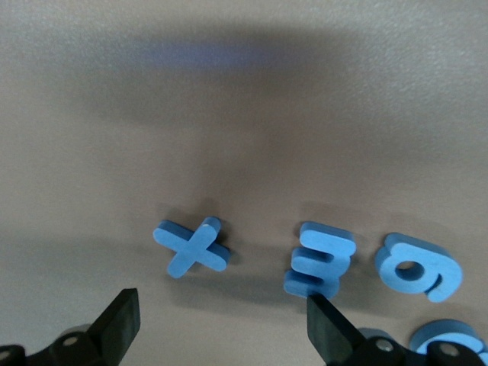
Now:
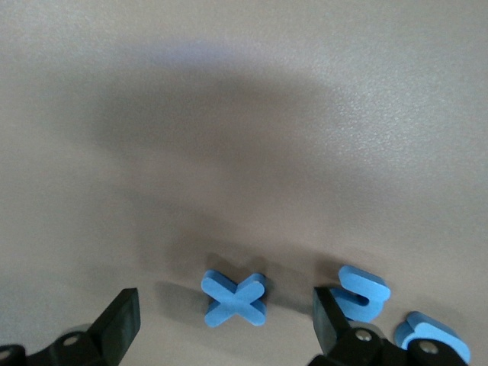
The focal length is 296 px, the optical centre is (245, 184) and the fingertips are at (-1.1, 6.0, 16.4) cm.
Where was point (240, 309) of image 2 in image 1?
[198, 256]
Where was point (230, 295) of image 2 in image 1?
[184, 243]
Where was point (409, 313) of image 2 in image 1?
[384, 236]
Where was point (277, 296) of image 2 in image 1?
[236, 238]
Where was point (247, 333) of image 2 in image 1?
[211, 278]
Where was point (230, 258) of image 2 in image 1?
[180, 204]
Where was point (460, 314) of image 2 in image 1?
[446, 227]
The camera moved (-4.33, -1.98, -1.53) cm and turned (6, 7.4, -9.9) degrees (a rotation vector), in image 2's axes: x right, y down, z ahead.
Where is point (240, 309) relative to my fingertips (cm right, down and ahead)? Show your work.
In image 1: (198, 256)
Lens distortion: small
With the camera's turn undone = (198, 256) rotated by (-6, -7.4, 9.9) degrees = (140, 279)
Disparity in x = 140 - 240 = -100 px
Pixels from centre = 140 - 245 = -105 px
Depth = (focal length * move right - pixels from centre * move ahead) / disparity = (296 * (-4.33) - (-105) * (-1.53)) / (-100) = (-1281.68 - 160.65) / (-100) = -1442.33 / (-100) = 14.4 cm
Right of the camera = (x - centre x) * depth / focal length = (240 - 245) * 14.4 / 296 = -0.2 cm
Down from the camera = (y - centre y) * depth / focal length = (309 - 184) * 14.4 / 296 = 6.1 cm
From the fingertips = (right, down, depth) - fingertips = (-0.2, 6.1, 14.4) - (-1.1, 6.0, 16.4) = (0.9, 0.1, -2.0) cm
Would the fingertips close on that exact spot? yes
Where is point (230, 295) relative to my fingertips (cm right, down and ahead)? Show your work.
In image 1: (184, 243)
Lens distortion: small
With the camera's turn undone = (184, 243) rotated by (-6, -7.4, 9.9) degrees = (128, 263)
Disparity in x = 128 - 230 = -102 px
Pixels from centre = 128 - 245 = -117 px
Depth = (focal length * move right - pixels from centre * move ahead) / disparity = (296 * (-4.33) - (-117) * (-1.53)) / (-102) = (-1281.68 - 179.01) / (-102) = -1460.69 / (-102) = 14.3 cm
Right of the camera = (x - centre x) * depth / focal length = (230 - 245) * 14.3 / 296 = -0.7 cm
Down from the camera = (y - centre y) * depth / focal length = (295 - 184) * 14.3 / 296 = 5.4 cm
From the fingertips = (right, down, depth) - fingertips = (-0.7, 5.4, 14.3) - (-1.1, 6.0, 16.4) = (0.4, -0.6, -2.1) cm
Would the fingertips close on that exact spot? yes
